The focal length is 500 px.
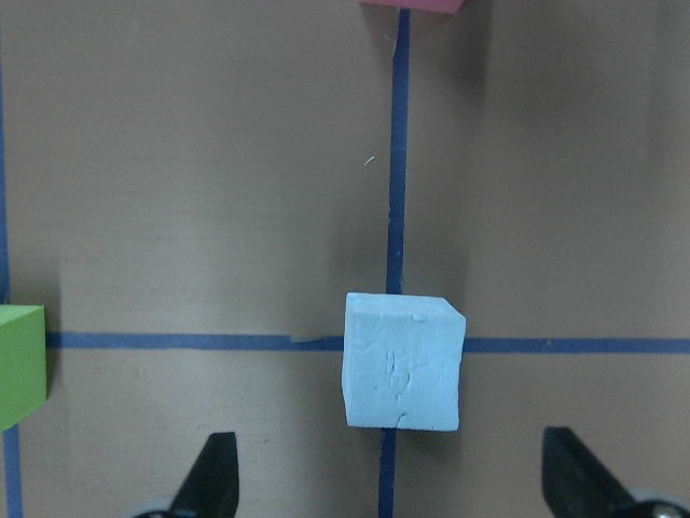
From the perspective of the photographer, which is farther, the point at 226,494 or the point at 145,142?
the point at 145,142

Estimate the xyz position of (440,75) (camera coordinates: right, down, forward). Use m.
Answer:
(0.056, -0.112, 0.300)

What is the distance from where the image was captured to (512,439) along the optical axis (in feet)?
1.082

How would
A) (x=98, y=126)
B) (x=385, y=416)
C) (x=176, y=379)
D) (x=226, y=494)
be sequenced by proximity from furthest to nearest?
(x=176, y=379) > (x=98, y=126) > (x=385, y=416) > (x=226, y=494)

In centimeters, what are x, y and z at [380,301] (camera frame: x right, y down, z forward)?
(1.9, 2.3, 28.9)

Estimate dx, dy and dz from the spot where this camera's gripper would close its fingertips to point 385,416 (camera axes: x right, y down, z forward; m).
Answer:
(0.007, 0.023, 0.100)

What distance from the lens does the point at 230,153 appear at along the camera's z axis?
30.1cm

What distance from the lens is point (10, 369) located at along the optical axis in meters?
0.277

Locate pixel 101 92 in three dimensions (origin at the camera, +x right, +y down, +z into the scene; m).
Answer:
(-0.145, -0.099, 0.294)

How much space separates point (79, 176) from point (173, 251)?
7.1 cm

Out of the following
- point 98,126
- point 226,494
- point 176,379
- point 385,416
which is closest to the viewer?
point 226,494

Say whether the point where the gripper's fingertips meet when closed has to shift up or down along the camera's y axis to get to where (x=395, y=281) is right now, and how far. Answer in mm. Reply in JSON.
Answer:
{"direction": "up", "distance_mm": 45}

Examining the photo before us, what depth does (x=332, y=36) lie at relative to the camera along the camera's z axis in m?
0.295

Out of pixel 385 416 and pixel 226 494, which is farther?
pixel 385 416

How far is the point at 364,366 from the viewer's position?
258mm

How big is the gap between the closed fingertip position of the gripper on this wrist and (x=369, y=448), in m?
0.179

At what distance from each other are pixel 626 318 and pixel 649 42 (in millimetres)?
171

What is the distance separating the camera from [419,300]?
0.987 ft

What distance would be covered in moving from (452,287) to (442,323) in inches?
2.47

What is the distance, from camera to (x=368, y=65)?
0.978ft

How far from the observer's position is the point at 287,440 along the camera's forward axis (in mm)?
324

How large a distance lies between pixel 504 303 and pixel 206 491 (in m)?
0.243

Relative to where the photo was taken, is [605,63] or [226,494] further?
[605,63]

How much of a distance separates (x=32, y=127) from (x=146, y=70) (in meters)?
0.076

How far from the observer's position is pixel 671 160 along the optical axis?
31.2 centimetres

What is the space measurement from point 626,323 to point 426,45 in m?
0.217

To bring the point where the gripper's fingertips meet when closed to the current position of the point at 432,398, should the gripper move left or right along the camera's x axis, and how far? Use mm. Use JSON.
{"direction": "right", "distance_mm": 32}
